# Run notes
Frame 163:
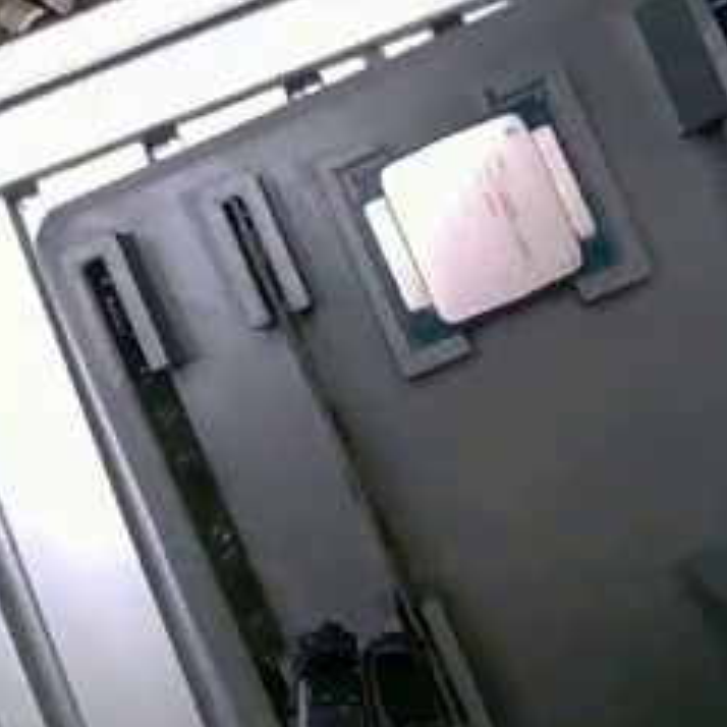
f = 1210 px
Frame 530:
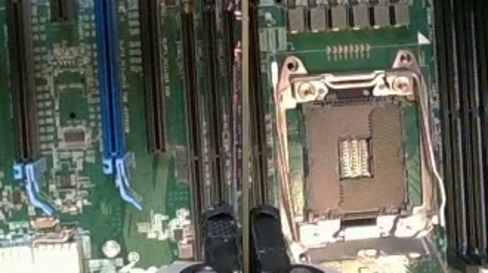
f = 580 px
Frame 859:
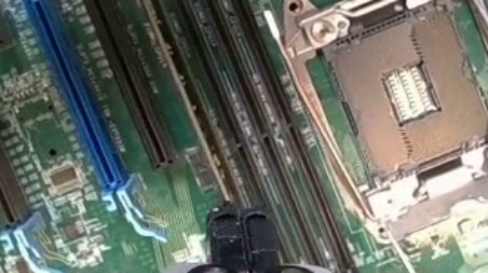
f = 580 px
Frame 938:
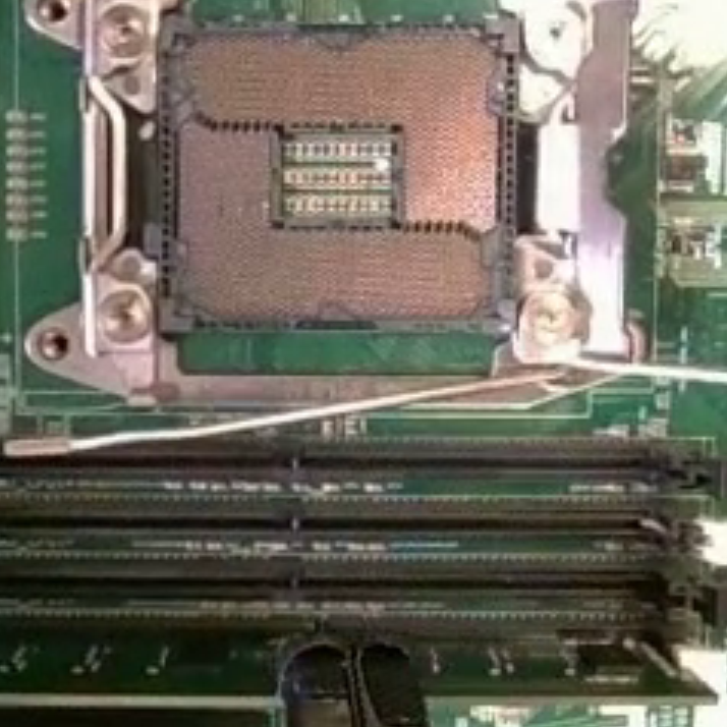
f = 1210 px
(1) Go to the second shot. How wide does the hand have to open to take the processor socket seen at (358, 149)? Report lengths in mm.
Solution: The estimated width of the processor socket seen at (358, 149) is 74 millimeters.
